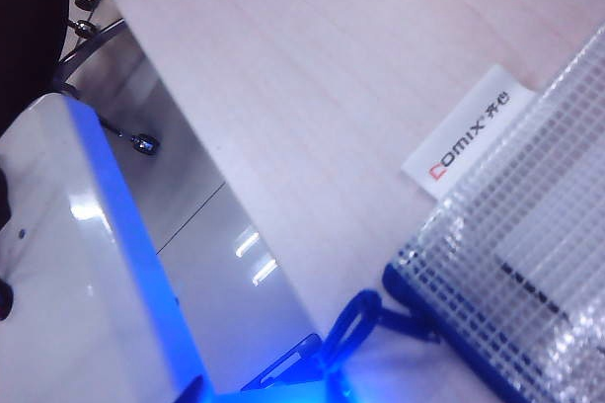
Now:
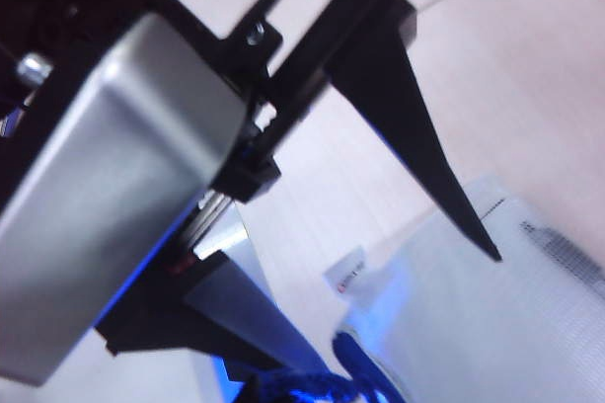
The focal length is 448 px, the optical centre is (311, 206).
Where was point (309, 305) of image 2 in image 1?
[320, 224]
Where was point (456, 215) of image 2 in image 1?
moved
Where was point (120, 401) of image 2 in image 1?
out of view
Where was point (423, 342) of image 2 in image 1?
out of view
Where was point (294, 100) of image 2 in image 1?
moved
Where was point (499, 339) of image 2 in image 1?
out of view
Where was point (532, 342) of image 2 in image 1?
out of view
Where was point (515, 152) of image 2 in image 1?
out of view
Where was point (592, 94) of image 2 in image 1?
out of view
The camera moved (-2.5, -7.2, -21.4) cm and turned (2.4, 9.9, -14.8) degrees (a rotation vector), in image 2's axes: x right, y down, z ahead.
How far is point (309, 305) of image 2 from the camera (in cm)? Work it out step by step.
Same point in image 1: (320, 224)
Lens distortion: small
Corrected for the turn = (320, 224) rotated by (-2.4, -9.9, 14.8) degrees = (235, 235)
Shift in x = 235 - 309 = -74 px
Pixels from centre = 235 - 311 = -76 px
Depth = (focal length * move right - pixels from centre * move ahead) / shift = (448 * (-2.5) - (-76) * (-21.4)) / (-74) = (-1120 - 1626.4) / (-74) = -2746.4 / (-74) = 37.1 cm
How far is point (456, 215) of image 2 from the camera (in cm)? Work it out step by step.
Same point in image 1: it moved, so can't triangulate
Estimated depth ~ 14.4 cm
